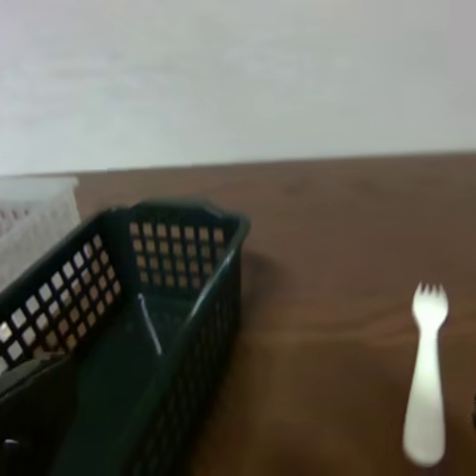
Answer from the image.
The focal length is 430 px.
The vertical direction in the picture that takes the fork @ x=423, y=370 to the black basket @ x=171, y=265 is up.
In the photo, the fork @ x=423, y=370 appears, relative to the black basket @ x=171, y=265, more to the right.
